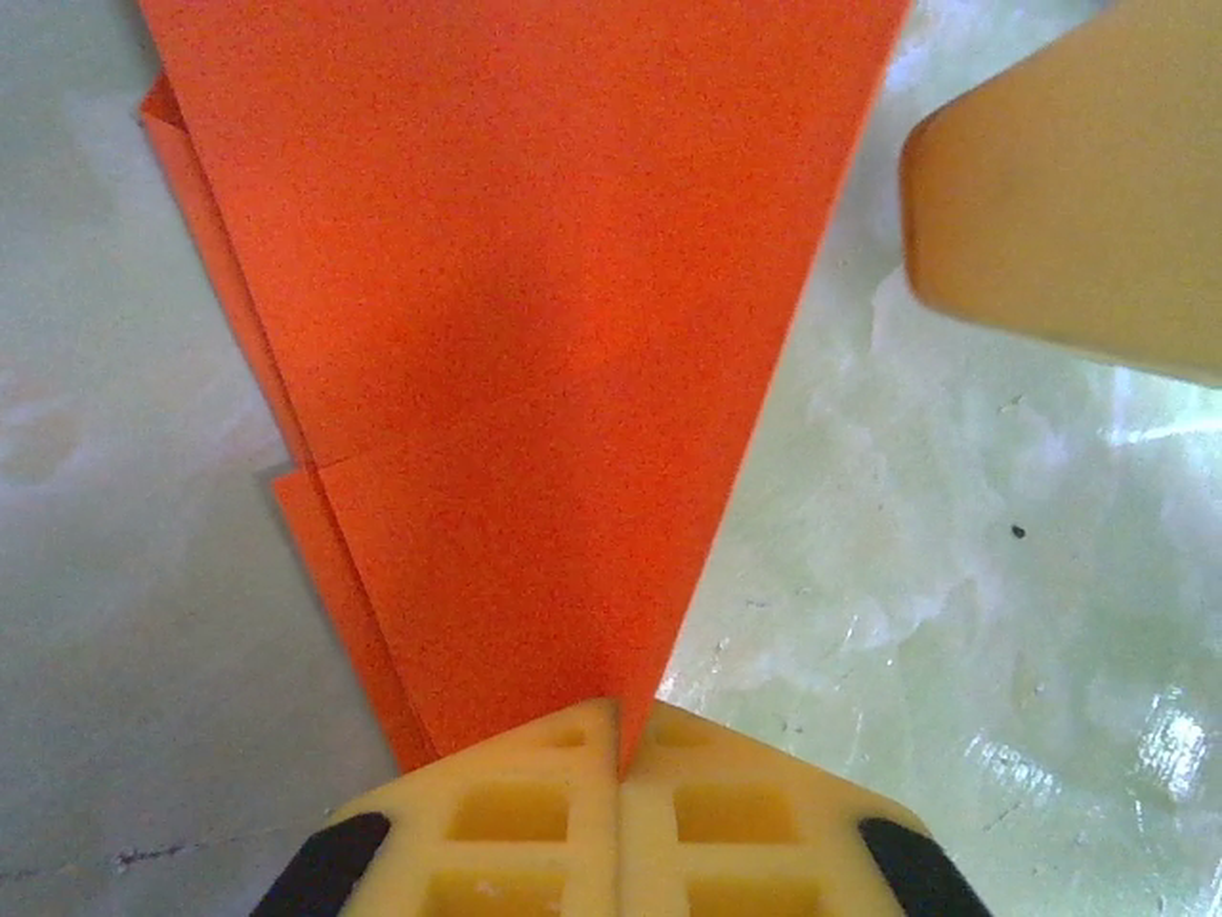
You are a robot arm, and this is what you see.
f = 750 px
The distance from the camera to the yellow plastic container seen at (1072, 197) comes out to 1.9 inches.
